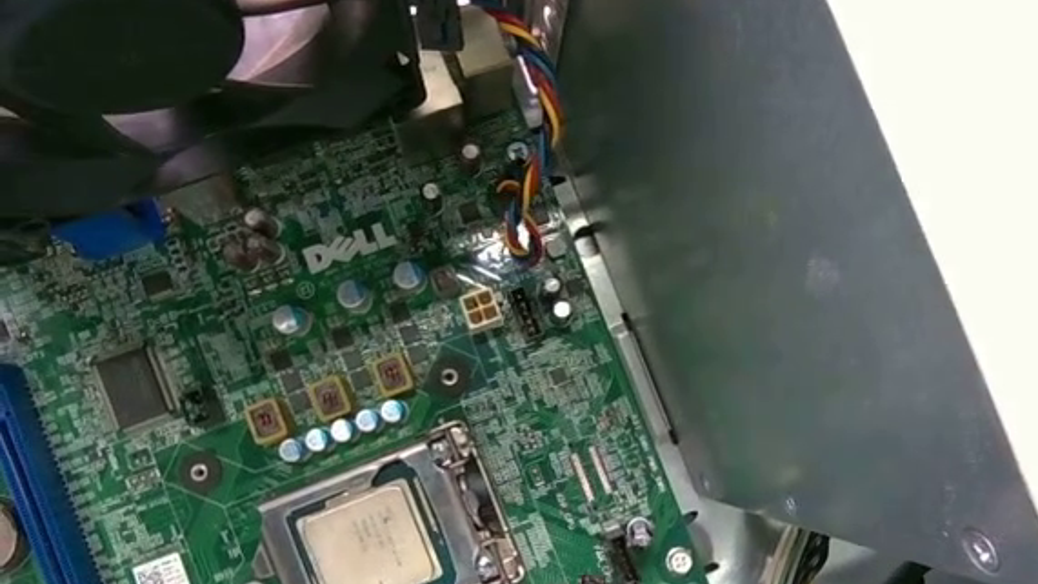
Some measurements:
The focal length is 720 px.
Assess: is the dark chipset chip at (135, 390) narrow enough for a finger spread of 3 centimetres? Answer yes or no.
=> yes
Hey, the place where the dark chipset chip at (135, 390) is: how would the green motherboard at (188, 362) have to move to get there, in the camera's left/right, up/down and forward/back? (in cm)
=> left by 1.3 centimetres, down by 0.8 centimetres, back by 0.4 centimetres
